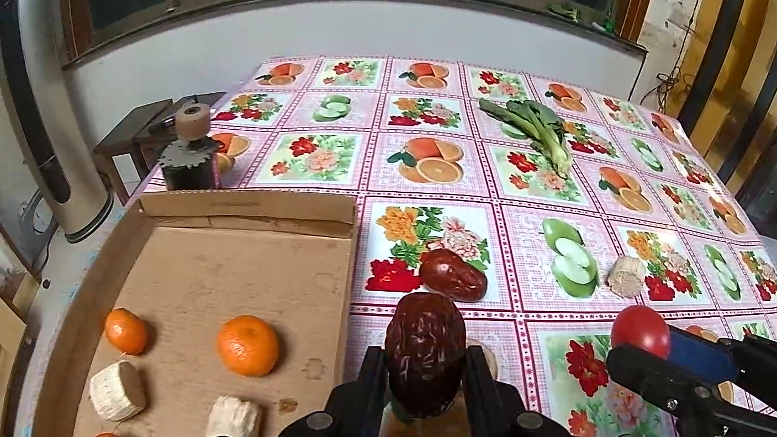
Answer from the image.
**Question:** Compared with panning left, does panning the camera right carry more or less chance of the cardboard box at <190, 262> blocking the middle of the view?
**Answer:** Less

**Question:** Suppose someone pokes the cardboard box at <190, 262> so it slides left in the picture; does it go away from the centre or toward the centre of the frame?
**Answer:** Away from the centre

